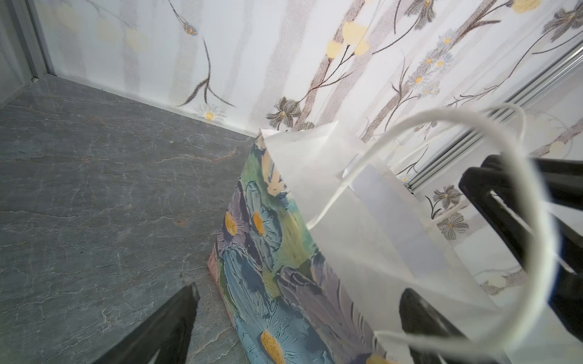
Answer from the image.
How far away from the viewer does the spot at pixel (154, 345) sit?
A: 0.8 centimetres
B: 1.6 centimetres
C: 3.3 centimetres
D: 6.9 centimetres
D
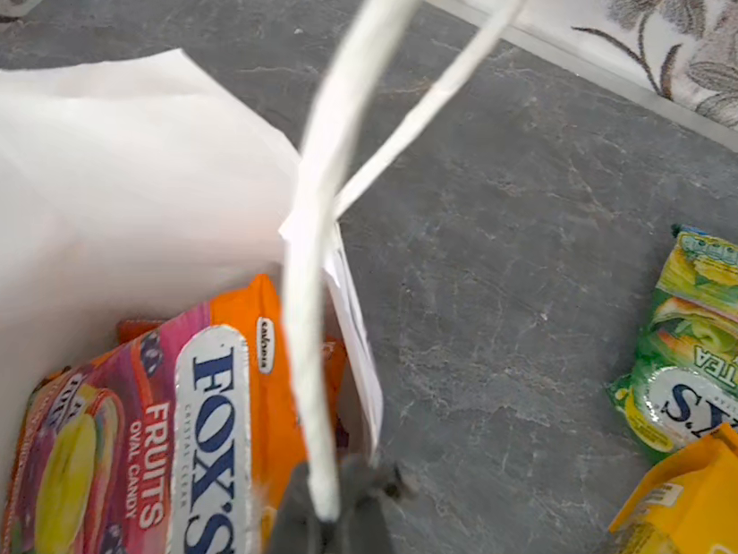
How far away from the viewer does the spot at pixel (569, 348) sit?
A: 41.7 centimetres
B: 137.8 centimetres
C: 75.8 centimetres
A
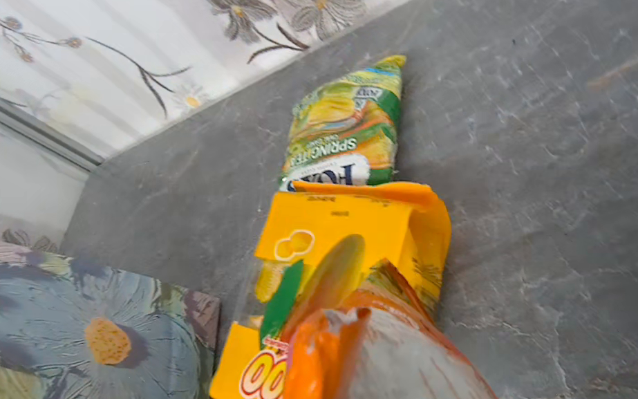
How far away from the viewer does the spot at pixel (446, 280) sit?
A: 15.0 centimetres
B: 6.9 centimetres
C: 32.9 centimetres
C
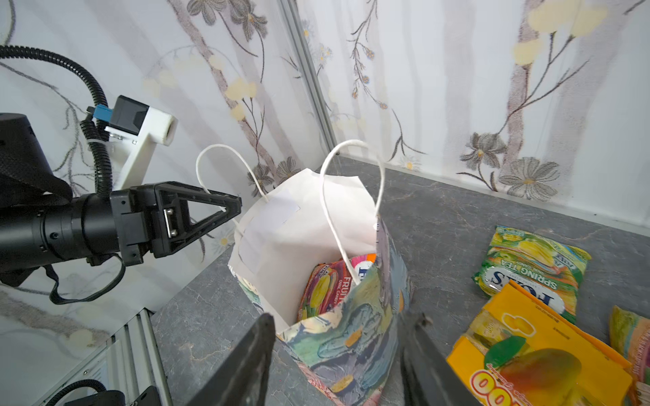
How far away from the viewer does the spot at pixel (153, 97) sit?
A: 50.2 centimetres
B: 33.7 centimetres
A
